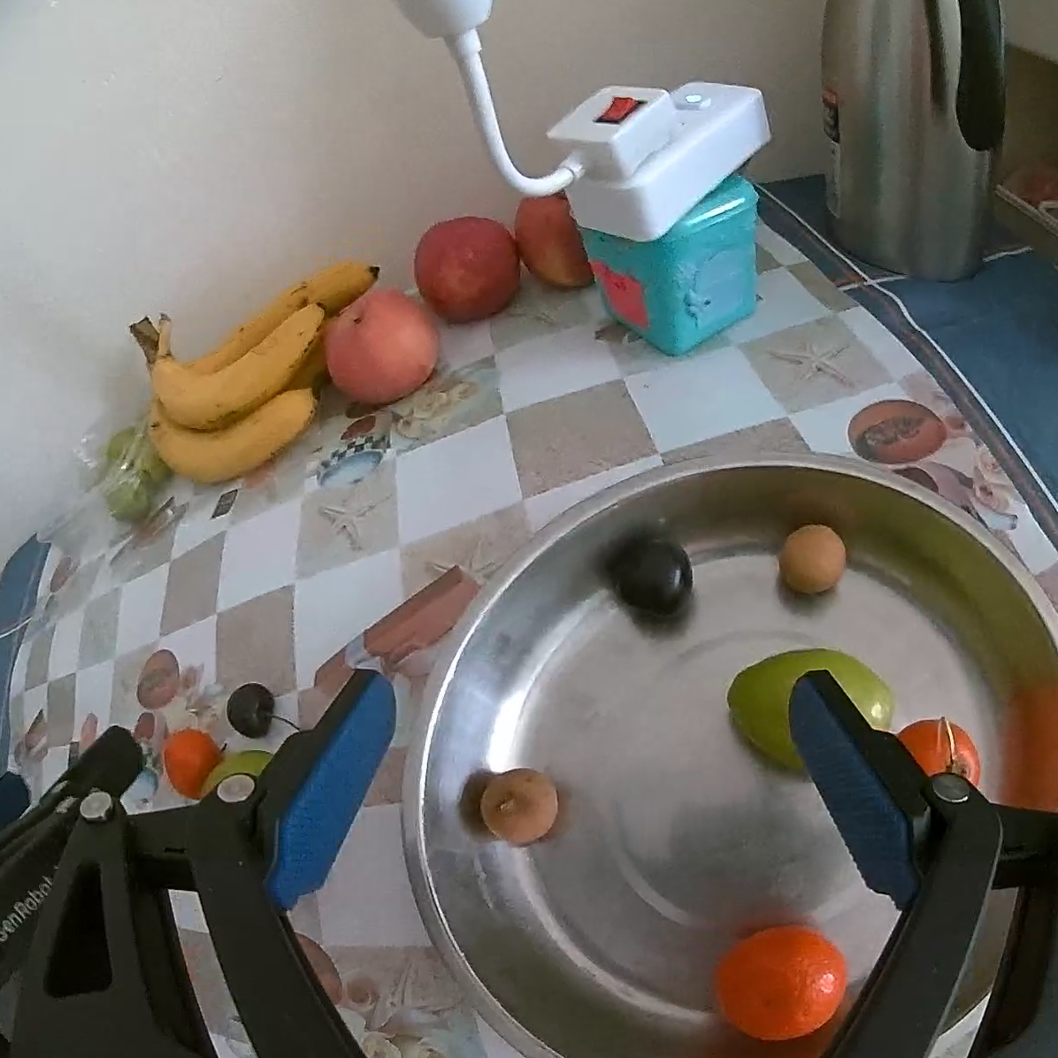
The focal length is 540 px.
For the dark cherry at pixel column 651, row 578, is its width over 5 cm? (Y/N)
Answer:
N.
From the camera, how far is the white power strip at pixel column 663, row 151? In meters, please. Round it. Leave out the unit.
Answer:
0.19
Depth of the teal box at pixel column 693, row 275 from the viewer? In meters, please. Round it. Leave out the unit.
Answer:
0.24
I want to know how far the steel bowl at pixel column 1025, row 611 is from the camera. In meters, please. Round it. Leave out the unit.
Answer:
0.14
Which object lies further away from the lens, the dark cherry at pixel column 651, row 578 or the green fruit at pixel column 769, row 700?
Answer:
dark cherry
